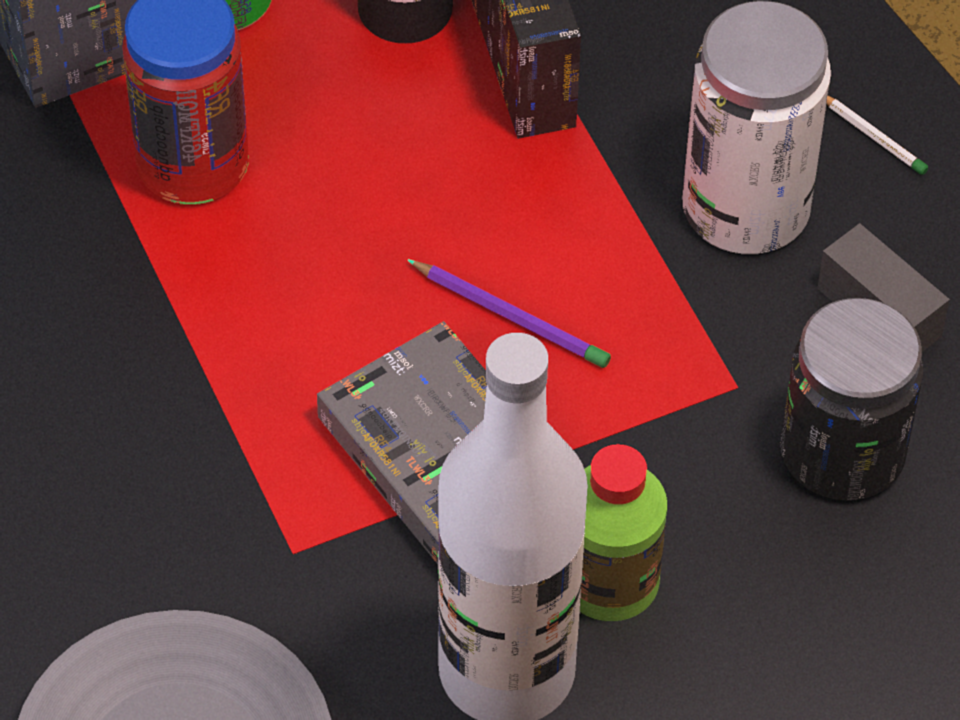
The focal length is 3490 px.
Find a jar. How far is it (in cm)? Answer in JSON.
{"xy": [852, 399], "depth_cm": 191.1}
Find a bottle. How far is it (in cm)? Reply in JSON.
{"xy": [621, 535], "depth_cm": 188.2}
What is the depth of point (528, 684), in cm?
187.7
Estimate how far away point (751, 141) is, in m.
1.999
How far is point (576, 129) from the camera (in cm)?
214.7
